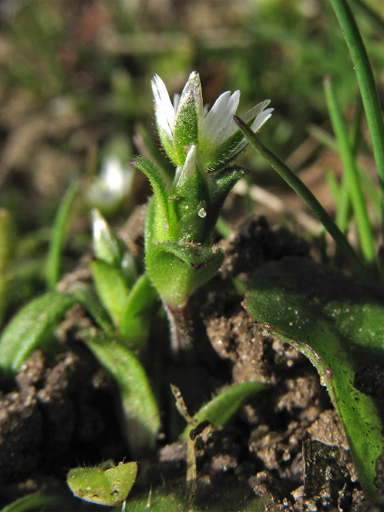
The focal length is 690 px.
**What's the range from the camera to the green sepal at <192, 198>?**
Close to 4.6 cm.

**What's the 3D distance the spot at <354, 186> to the green sepal at <192, 198>?**
Close to 1.5 cm.

**what is distance of the grass blade at <350, 174> to the camera**
I'd say 5.5 cm.

**What distance is the green leaf at <129, 391> from the camera at?**
5.2 cm from the camera.

**What depth does the camera see the spot at <9, 379> at?**
Roughly 5.4 cm from the viewpoint.

**So how far away from us is the spot at <118, 353> in this picture?**
The camera is 5.2 cm from the spot at <118, 353>.

**I need the actual distance from the grass blade at <350, 174> to the green leaf at <129, 391>, not the on-screen one.**
About 2.4 cm, straight-line.

**Measure the spot at <118, 353> to the spot at <76, 387>, straight line.**
I'd say 0.5 cm.

